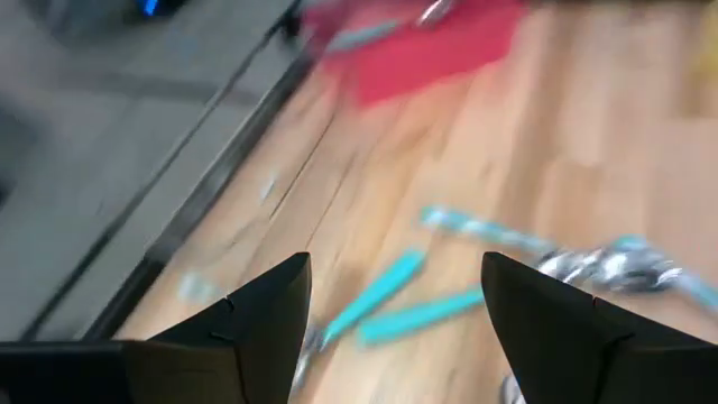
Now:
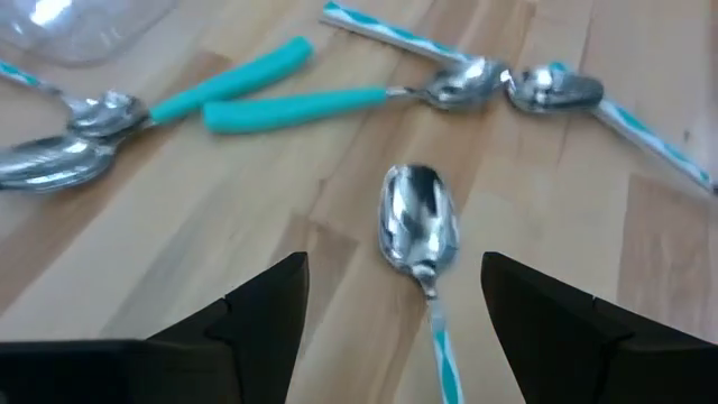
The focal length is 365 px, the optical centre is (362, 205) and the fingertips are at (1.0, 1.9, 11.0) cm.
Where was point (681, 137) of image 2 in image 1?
out of view
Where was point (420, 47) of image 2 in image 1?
[506, 238]
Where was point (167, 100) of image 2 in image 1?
[331, 322]
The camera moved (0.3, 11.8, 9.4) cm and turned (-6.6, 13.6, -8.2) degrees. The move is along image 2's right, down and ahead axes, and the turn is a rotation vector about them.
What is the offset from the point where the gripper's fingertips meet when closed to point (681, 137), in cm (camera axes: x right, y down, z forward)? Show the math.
Match in image 1: out of view, so can't triangulate
Estimated depth ≈ 23.8 cm
Right of the camera ≈ 21.1 cm
Down from the camera ≈ -4.5 cm
From the fingertips = (right, down, depth) - fingertips = (21.1, -4.5, 23.8) - (1.0, 1.9, 11.0) = (20.1, -6.4, 12.8) cm
Between the fingers? no
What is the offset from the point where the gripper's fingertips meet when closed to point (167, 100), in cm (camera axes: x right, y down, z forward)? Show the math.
Match in image 1: (331, 322)
Lens distortion: small
Corrected for the turn = (331, 322) rotated by (6.6, -13.6, 8.2) degrees = (229, 270)
Parallax in y = 270 - 100 = 170 px
Pixels from centre = 270 - 205 = 65 px
Depth = (focal length * move down - pixels from centre * move ahead) / parallax = (365 * 11.8 - 65 * 9.4) / 170 = (4307 - 611) / 170 = 3696 / 170 = 21.7 cm
Right of the camera ≈ -11.7 cm
Down from the camera ≈ -6.4 cm
From the fingertips = (right, down, depth) - fingertips = (-11.7, -6.4, 21.7) - (1.0, 1.9, 11.0) = (-12.7, -8.3, 10.7) cm
Between the fingers? no
